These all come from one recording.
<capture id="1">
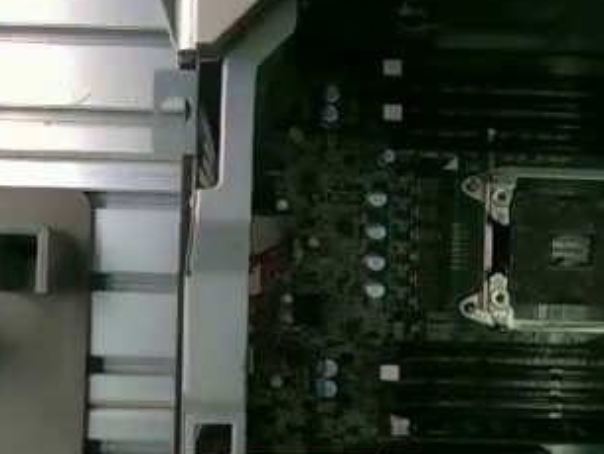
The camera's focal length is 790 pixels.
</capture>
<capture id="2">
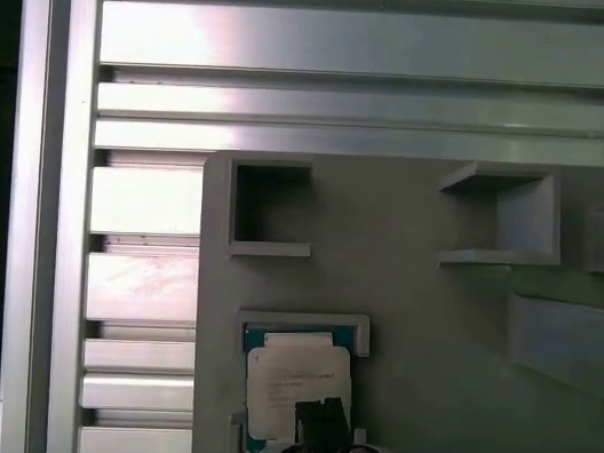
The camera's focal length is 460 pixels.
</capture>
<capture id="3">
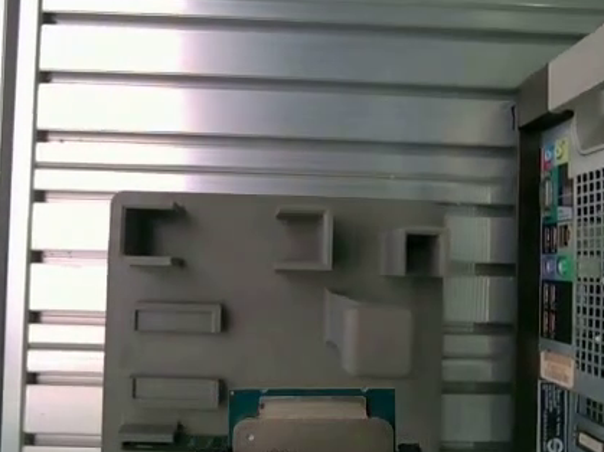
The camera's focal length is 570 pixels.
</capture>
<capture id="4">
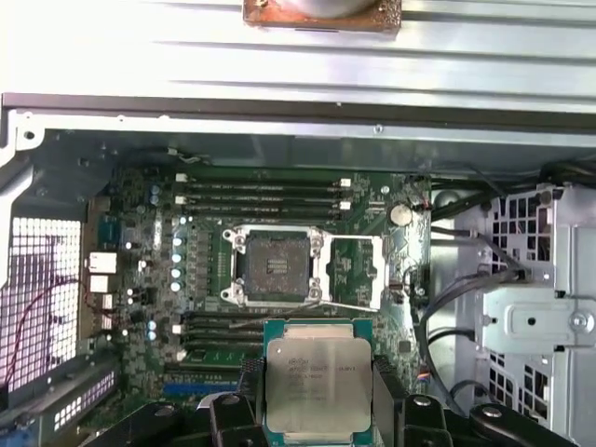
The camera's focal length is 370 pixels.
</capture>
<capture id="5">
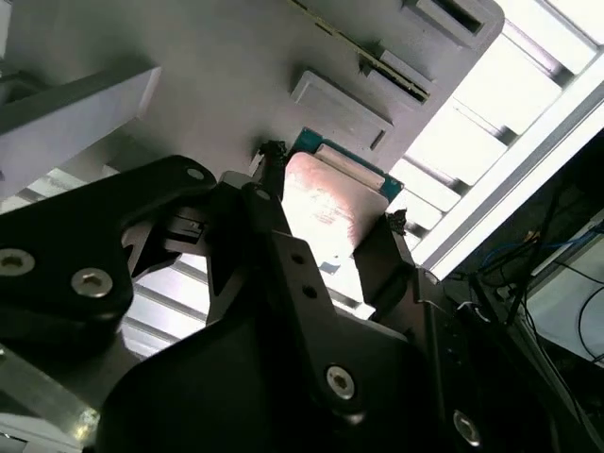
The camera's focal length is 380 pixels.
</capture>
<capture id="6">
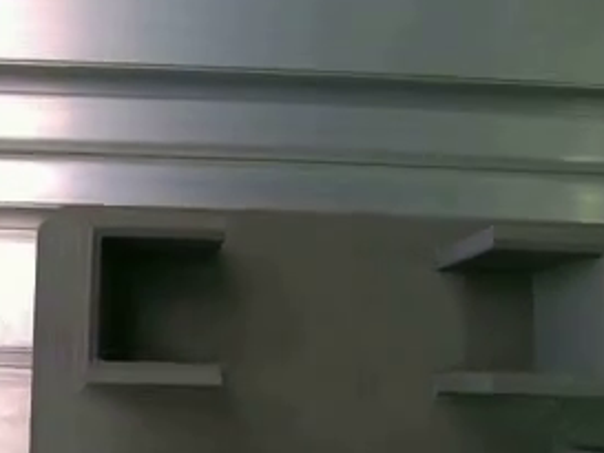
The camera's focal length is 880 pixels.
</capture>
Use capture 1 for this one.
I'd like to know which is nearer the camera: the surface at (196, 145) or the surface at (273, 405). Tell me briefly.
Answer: The surface at (196, 145) sits closer.
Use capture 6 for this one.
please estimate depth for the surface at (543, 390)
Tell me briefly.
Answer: About 20.5 centimetres from the camera.
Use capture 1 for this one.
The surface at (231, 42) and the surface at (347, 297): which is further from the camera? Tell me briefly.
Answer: The surface at (347, 297) lies farther out.
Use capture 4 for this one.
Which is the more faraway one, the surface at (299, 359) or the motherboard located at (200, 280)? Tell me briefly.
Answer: The motherboard located at (200, 280) is further away.
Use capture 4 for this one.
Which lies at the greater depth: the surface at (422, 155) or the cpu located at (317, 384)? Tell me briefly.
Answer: Probably the surface at (422, 155).
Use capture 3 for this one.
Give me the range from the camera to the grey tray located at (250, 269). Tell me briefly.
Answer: Approximately 37.0 centimetres.
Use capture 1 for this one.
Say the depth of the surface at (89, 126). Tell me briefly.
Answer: Its depth is about 37.7 centimetres.
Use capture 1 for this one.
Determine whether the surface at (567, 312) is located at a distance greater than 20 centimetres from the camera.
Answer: Yes
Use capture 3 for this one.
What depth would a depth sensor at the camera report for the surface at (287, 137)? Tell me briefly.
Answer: Close to 38.5 centimetres.
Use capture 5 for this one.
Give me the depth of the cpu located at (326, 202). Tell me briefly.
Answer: It's roughly 14.2 centimetres from the lens.
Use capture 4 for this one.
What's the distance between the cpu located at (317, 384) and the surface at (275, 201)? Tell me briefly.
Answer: The distance is about 21.5 centimetres.
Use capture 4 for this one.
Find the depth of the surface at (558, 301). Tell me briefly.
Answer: Roughly 26.6 centimetres.
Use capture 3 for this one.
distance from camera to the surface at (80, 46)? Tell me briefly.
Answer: Depth: 37.9 centimetres.
